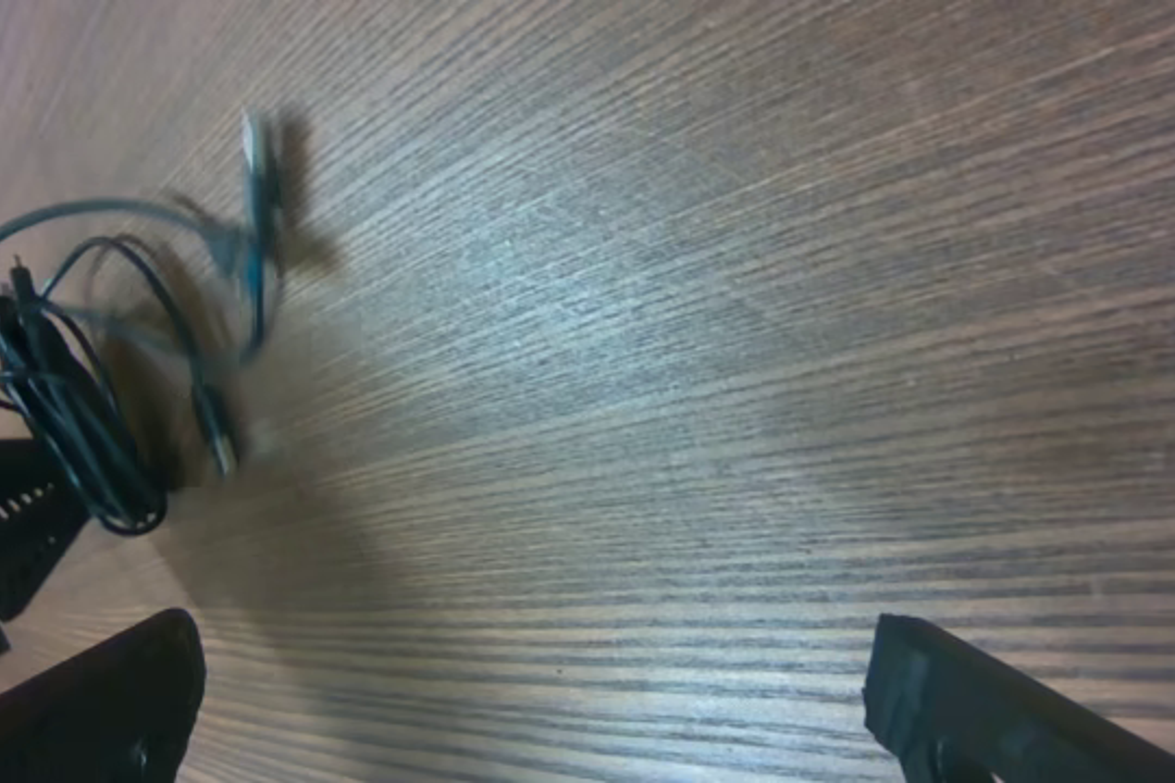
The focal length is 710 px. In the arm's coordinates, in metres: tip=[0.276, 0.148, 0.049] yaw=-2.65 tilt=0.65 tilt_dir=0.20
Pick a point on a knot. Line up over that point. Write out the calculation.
Knot: pixel (77, 414)
Spot straight below the gripper: (725, 502)
Error right in the image ≈ -0.256 m
Error up in the image ≈ -0.020 m (measured parallel to the ground, though from here the point appears above the landing spot)
Image right, in the arm's axes = (cos(yaw), sin(yaw)) = (cos(-2.65), sin(-2.65)) = (-0.882, -0.472)
Image up, in the arm's axes = (-sin(yaw), cos(yaw)) = (0.472, -0.882)
Move = error right × image right + error up × image up = -0.256 × (-0.882, -0.472) + (-0.020) × (0.472, -0.882) = (0.216, 0.138) m
New position = tip + move = (0.276, 0.148) + (0.216, 0.138) = (0.492, 0.286) m
Distance to move = √(0.216² + 0.138²) = 0.256 m
Lined up to begin with (within 0.02 m)? 0.256 ≥ 0.02, so no
